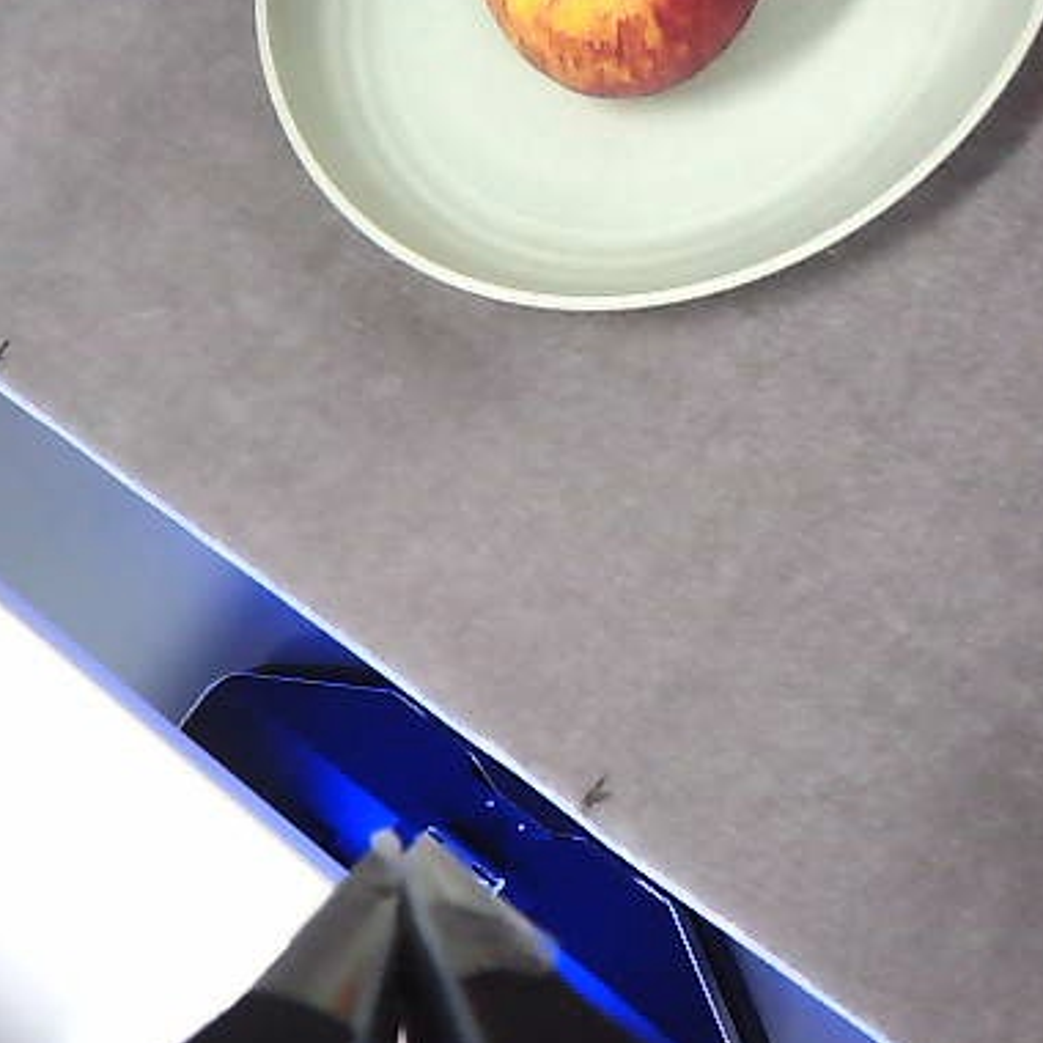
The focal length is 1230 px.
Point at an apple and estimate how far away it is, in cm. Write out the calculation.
Pixel: (618, 26)
Opposite edges: (509, 41), (731, 41)
Span in the image = 731 − 509 = 222 px
Real span ≈ 5.2 cm
Depth = focal length × real span ÷ span in the image = 1230 × 5.2 ÷ 222 = 28.8 cm
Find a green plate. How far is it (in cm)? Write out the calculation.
Pixel: (605, 215)
Opposite edges: (295, 148), (953, 148)
Span in the image = 953 − 295 = 658 px
Real span ≈ 16.0 cm
Depth = focal length × real span ÷ span in the image = 1230 × 16.0 ÷ 658 = 29.9 cm
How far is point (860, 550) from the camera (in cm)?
29.5
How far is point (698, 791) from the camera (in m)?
0.298
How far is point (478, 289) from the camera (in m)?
0.315
